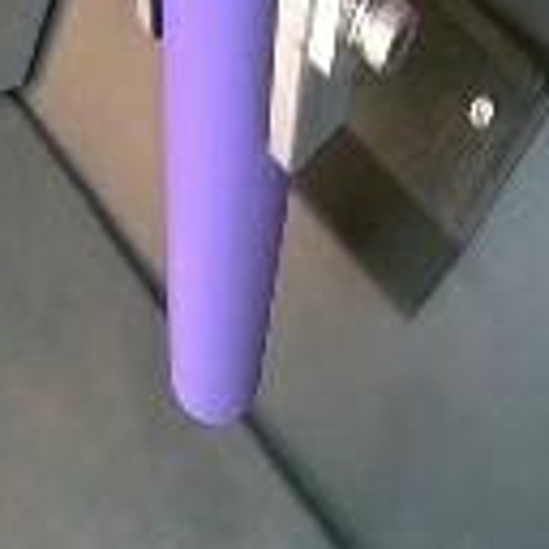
the point at column 439, row 233 vs the point at column 328, row 362 nearer: the point at column 439, row 233
the point at column 62, row 422 vs the point at column 529, row 383 nearer: the point at column 529, row 383
the point at column 117, row 276 vs the point at column 358, row 36 nearer: the point at column 358, row 36
distance camera to the point at column 499, row 306: 13.3in
line length the point at column 529, row 383 to the point at column 439, row 233: 2.7in
point-to-point distance the point at column 117, row 276–the point at column 328, row 362: 5.8in
distance between the point at column 358, row 36 and the point at column 62, row 422: 13.8in
